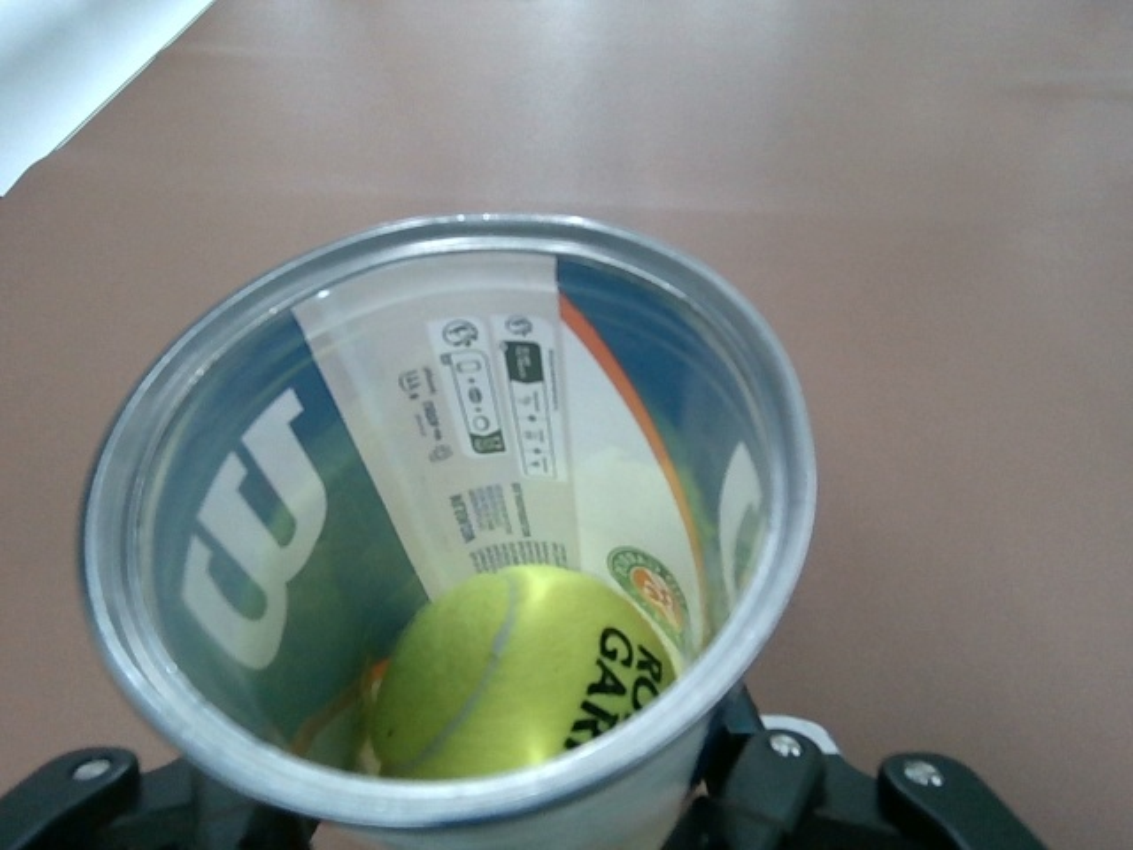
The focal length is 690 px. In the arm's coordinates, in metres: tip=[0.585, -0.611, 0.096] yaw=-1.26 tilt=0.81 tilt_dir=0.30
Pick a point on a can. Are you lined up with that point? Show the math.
Can: pixel (434, 402)
Going straight down, the gripper lands at: (528, 692)
Gap right in the image ≈ -0.019 m
Gap up in the image ≈ 0.043 m
Image right, in the arm's axes = (cos(yaw), sin(yaw)) = (cos(-1.26), sin(-1.26)) = (0.306, -0.952)
Image up, in the arm's axes = (-sin(yaw), cos(yaw)) = (0.952, 0.306)
Move = gap right · image right + gap up · image up = -0.019 · (0.306, -0.952) + 0.043 · (0.952, 0.306) = (0.035, 0.031) m
New position = tip + move = (0.585, -0.611) + (0.035, 0.031) = (0.620, -0.580) m
Distance to move = √(0.035² + 0.031²) = 0.047 m
Lined up (within 0.02 m)? 0.047 ≥ 0.02, so no
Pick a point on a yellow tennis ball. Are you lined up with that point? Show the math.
Yellow tennis ball: pixel (528, 659)
Going straight down, the gripper lands at: (528, 692)
Gap right in the image ≈ 0.001 m
Gap up in the image ≈ -0.003 m
Image right, in the arm's axes = (cos(yaw), sin(yaw)) = (cos(-1.26), sin(-1.26)) = (0.306, -0.952)
Image up, in the arm's axes = (-sin(yaw), cos(yaw)) = (0.952, 0.306)
Move = gap right · image right + gap up · image up = 0.001 · (0.306, -0.952) + (-0.003) · (0.952, 0.306) = (-0.003, -0.002) m
New position = tip + move = (0.585, -0.611) + (-0.003, -0.002) = (0.582, -0.613) m
Distance to move = √((-0.003)² + (-0.002)²) = 0.004 m
Lined up (within 0.02 m)? 0.004 < 0.02, so yes
